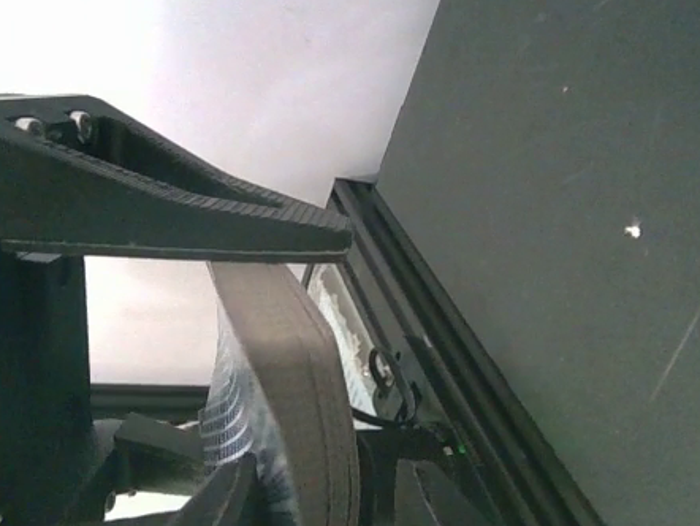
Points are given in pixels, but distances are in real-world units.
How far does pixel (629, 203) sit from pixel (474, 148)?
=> 13.2 centimeters
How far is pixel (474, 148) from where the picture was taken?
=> 39.7 centimeters
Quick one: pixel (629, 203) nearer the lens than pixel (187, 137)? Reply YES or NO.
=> YES
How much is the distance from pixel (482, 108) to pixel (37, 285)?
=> 31.1 centimeters
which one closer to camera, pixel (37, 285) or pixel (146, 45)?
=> pixel (37, 285)
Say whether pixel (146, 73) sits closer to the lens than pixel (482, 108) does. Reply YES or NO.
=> NO
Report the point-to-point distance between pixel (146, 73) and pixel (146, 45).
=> 2.3 centimeters
